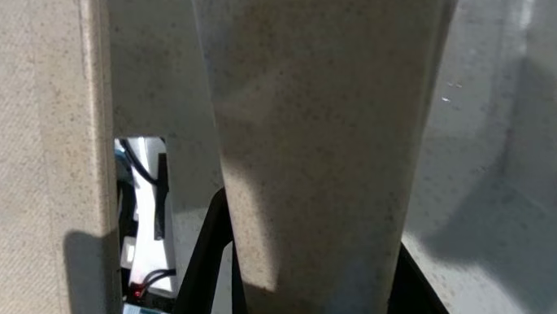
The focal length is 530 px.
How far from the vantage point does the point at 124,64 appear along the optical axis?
245 millimetres

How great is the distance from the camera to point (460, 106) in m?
0.268

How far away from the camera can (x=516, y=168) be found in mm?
265

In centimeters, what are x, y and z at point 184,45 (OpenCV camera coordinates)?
(-4.4, -5.1, 24.6)

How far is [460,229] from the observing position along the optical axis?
288mm

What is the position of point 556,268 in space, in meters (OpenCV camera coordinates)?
(0.159, 0.064, 0.303)

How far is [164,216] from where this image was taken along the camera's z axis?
0.265m

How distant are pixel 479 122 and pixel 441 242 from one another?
6.7cm

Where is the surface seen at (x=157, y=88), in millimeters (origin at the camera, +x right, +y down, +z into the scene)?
(-58, -32, 249)

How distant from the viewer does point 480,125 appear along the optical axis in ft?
0.893

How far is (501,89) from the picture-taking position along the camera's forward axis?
0.878 feet

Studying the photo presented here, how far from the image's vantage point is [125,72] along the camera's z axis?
0.807ft

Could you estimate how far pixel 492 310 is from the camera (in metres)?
0.306
